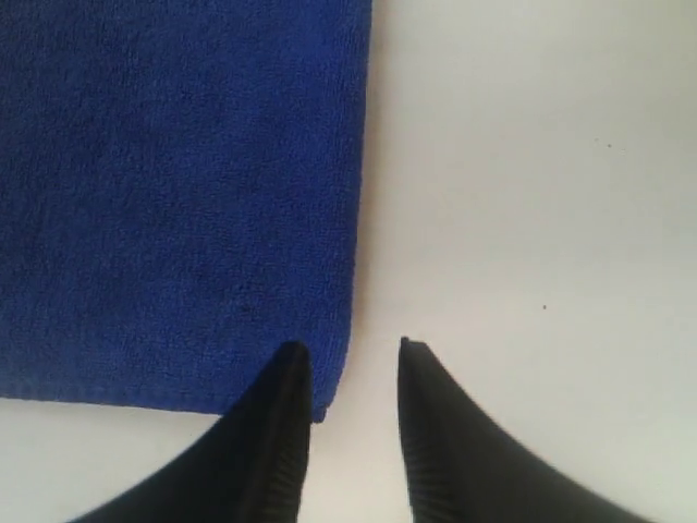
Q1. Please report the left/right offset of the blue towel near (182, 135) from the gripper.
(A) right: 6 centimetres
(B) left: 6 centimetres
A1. B

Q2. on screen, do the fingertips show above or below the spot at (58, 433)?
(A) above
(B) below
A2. A

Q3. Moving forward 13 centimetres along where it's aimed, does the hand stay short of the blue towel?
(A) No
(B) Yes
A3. A

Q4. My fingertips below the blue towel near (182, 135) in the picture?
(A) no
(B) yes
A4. B

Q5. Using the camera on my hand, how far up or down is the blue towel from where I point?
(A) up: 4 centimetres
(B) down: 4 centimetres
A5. A

